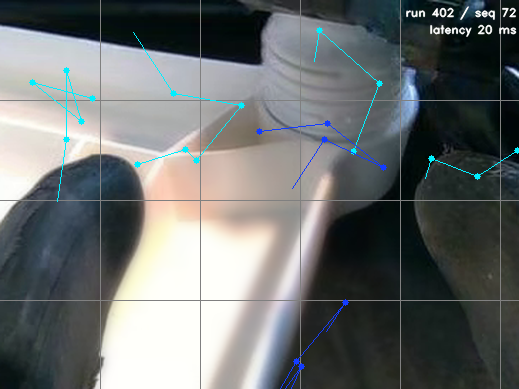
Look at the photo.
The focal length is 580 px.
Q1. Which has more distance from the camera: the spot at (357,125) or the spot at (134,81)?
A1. the spot at (134,81)

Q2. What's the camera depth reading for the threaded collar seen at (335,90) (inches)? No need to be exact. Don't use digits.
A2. six inches

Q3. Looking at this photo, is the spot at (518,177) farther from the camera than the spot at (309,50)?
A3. no

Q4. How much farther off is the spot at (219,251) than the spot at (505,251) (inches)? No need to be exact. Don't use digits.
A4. four inches

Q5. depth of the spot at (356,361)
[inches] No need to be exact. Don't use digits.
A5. six inches

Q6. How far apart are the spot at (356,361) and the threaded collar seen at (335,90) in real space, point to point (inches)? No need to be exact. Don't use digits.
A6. three inches

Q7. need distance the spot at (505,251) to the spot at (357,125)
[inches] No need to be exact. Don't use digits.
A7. four inches

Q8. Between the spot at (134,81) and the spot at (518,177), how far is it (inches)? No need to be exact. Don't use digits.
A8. six inches

